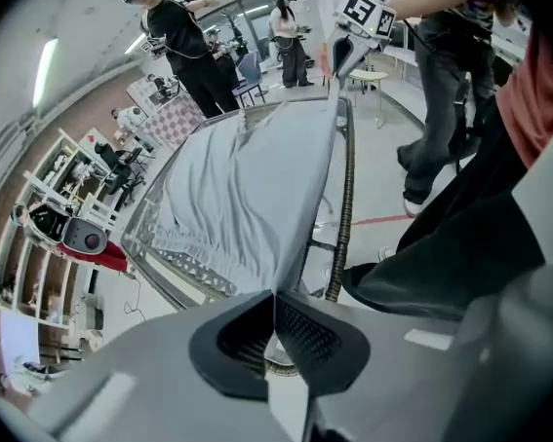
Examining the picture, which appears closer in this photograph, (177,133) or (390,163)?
(390,163)

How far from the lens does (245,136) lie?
34.7 cm

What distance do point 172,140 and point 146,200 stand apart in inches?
59.97

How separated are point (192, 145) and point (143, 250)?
0.357m

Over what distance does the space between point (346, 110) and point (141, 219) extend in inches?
26.33

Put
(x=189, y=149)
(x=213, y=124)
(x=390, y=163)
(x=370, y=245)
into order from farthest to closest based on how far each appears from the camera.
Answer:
(x=390, y=163) > (x=370, y=245) > (x=213, y=124) > (x=189, y=149)

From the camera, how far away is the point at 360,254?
0.756 metres

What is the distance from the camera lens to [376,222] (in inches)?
31.20

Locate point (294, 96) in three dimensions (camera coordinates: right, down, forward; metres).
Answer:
(0.298, -1.980, 1.910)

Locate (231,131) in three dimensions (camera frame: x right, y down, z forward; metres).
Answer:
(-0.127, -0.258, 0.372)

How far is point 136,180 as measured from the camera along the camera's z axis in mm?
2152

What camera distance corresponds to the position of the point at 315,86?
1959mm

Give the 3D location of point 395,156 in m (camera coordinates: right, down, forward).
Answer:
(0.968, -0.521, 0.950)

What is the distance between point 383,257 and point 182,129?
2082mm

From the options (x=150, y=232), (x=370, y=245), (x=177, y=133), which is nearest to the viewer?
(x=150, y=232)

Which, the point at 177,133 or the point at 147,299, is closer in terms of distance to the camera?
the point at 147,299

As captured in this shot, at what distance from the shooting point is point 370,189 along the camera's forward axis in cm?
89.7

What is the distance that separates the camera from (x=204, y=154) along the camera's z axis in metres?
0.353

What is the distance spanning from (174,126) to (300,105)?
5.227ft

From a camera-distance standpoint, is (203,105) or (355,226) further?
(203,105)

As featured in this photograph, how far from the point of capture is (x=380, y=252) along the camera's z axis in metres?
0.712

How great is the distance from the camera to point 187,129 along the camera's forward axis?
1.277 metres

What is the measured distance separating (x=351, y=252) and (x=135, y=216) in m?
1.011
